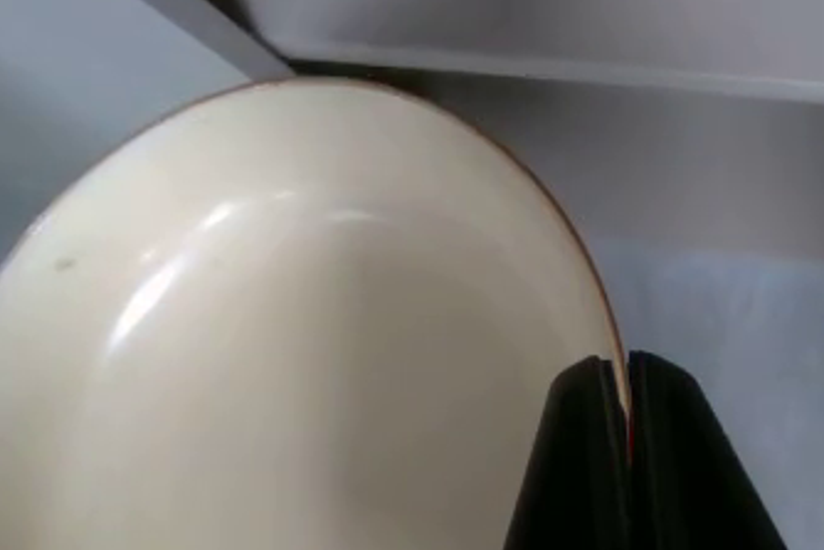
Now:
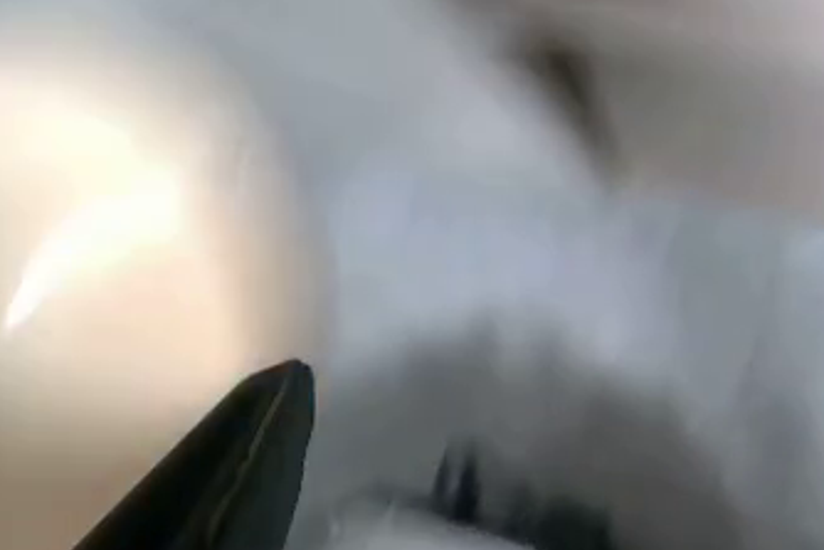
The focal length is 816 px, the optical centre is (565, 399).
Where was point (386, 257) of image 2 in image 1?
hidden
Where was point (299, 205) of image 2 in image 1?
hidden
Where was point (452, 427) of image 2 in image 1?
hidden
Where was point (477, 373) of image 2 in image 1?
hidden
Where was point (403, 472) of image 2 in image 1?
hidden
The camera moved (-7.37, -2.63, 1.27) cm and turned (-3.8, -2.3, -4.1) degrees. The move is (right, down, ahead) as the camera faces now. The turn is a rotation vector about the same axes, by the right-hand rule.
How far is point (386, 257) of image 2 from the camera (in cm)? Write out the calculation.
In image 1: hidden, so can't triangulate
Depth ≈ 80.5 cm
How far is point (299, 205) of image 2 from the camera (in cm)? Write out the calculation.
In image 1: hidden, so can't triangulate
Depth ≈ 83.2 cm
